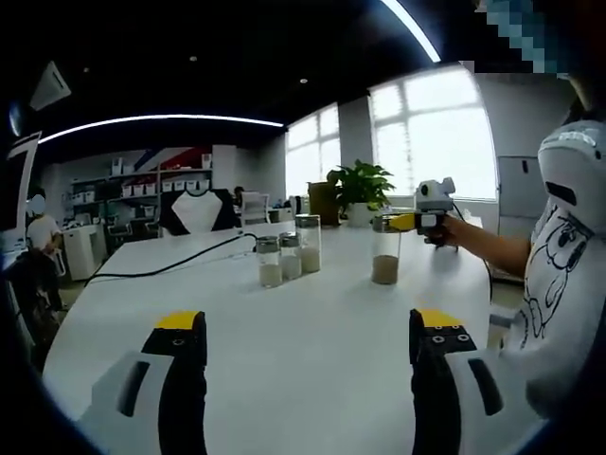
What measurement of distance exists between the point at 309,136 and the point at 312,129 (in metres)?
0.168

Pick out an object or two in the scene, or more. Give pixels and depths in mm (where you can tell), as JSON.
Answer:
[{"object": "black cable", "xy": [159, 271]}, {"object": "potted plant", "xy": [358, 185], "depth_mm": 1033}]

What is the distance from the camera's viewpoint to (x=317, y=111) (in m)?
3.553

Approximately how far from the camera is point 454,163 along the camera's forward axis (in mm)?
1837

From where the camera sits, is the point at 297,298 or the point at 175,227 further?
the point at 175,227

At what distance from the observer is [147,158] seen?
369.3 cm

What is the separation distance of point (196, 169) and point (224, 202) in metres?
4.193

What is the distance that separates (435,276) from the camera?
346 mm

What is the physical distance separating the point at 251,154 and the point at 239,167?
570 millimetres

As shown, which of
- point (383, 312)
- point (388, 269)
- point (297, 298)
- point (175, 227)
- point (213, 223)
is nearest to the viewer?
point (383, 312)

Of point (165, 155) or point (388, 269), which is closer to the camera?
point (388, 269)

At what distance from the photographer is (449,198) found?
34.6 centimetres

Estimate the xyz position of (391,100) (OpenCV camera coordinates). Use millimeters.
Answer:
(1226, -1829, 2317)

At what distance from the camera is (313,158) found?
151.74 inches

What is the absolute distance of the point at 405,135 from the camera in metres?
2.286

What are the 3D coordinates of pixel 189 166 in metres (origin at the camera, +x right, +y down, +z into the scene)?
(-3.159, -1.546, 4.455)

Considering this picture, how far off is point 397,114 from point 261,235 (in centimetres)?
261.0

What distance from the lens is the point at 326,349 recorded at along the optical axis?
186mm
